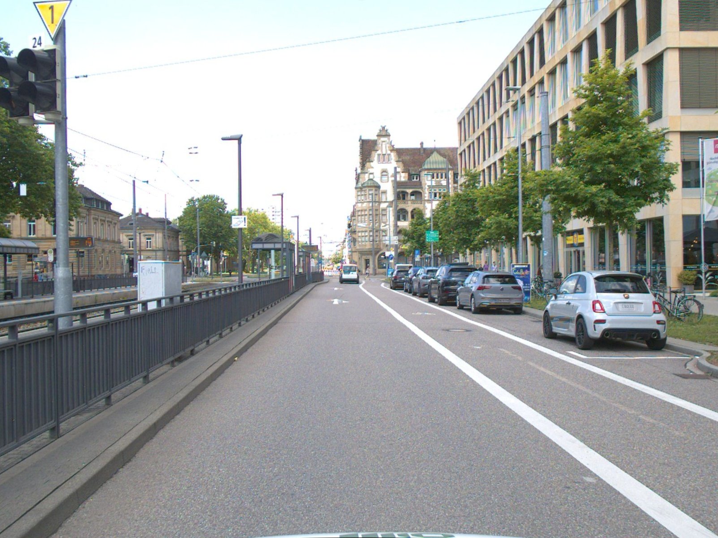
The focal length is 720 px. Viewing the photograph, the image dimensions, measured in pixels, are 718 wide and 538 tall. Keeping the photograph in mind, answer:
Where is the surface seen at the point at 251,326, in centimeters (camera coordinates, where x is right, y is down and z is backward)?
(-261, 133, -1762)

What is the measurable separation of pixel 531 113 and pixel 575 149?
33.0m

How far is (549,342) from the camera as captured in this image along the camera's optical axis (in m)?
15.5

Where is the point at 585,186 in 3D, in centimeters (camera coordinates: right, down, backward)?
(770, -268, -2460)

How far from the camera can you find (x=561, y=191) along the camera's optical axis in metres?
24.0

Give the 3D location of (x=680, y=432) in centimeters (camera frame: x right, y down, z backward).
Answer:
(310, 150, -701)

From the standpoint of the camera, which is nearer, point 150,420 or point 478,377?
point 150,420

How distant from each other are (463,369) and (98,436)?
6.35m

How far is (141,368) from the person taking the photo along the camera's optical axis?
8.32 m

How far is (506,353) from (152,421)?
8000 mm

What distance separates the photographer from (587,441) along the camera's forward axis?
6573 millimetres

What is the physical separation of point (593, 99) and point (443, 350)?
1467cm

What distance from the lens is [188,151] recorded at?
33231 mm

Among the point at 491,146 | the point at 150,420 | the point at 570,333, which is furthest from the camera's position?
the point at 491,146

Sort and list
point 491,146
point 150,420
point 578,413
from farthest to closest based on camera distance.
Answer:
point 491,146 > point 578,413 > point 150,420

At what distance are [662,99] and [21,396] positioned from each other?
34.6 m

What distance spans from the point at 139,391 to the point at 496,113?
2544 inches

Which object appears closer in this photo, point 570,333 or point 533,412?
point 533,412

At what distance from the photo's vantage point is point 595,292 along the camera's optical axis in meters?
14.2

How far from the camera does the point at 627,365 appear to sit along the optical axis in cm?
1198

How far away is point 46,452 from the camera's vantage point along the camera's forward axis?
5521 mm

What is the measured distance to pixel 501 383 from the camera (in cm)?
999

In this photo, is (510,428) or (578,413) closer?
(510,428)
